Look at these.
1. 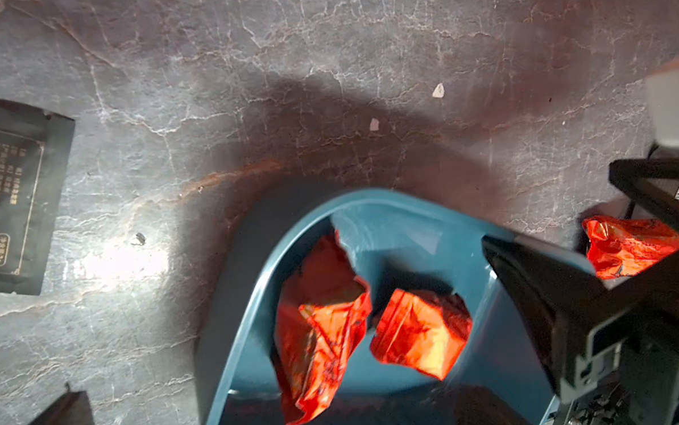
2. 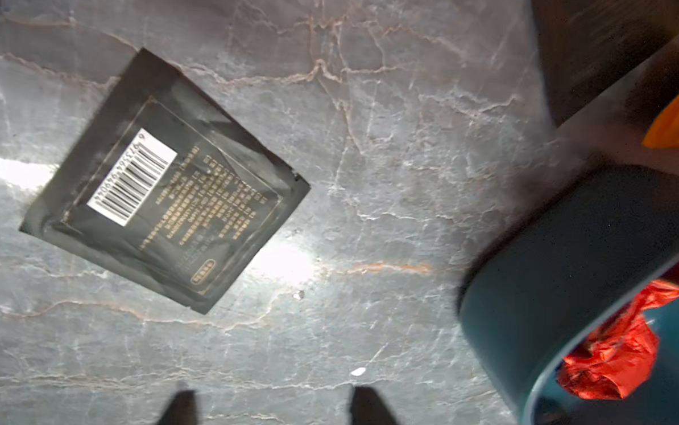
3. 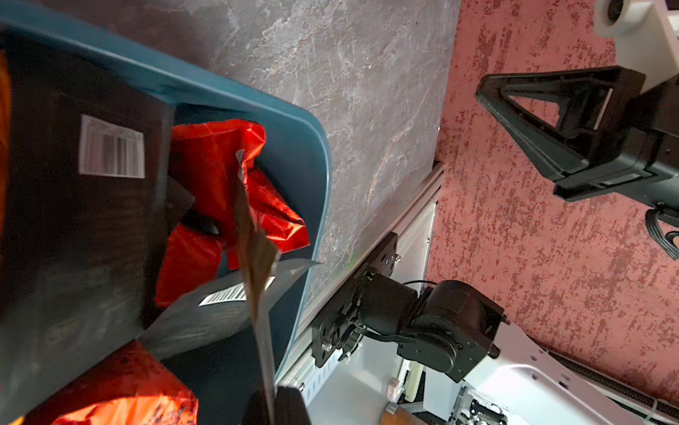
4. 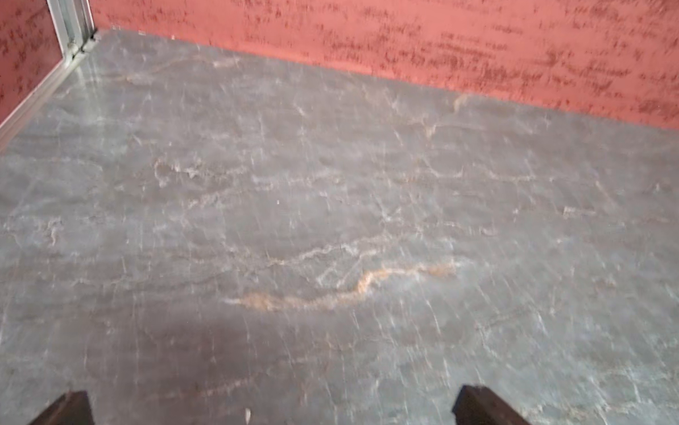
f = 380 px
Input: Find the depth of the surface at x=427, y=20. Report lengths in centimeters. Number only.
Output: 45.1
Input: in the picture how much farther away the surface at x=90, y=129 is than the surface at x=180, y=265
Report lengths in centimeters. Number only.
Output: 5.5
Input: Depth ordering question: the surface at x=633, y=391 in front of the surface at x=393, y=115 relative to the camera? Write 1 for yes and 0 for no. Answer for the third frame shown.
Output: 0
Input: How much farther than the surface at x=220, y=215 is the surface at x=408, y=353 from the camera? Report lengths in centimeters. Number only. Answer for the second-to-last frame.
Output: 27.4
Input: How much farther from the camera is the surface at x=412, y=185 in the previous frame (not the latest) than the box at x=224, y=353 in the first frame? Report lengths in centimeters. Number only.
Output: 44.0
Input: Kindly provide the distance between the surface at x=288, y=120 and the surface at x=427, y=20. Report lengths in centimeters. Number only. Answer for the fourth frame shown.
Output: 20.3
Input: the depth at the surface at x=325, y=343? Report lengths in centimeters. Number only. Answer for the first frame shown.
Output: 20.1
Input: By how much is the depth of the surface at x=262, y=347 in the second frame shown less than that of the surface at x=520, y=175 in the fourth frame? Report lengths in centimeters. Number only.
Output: 19.8
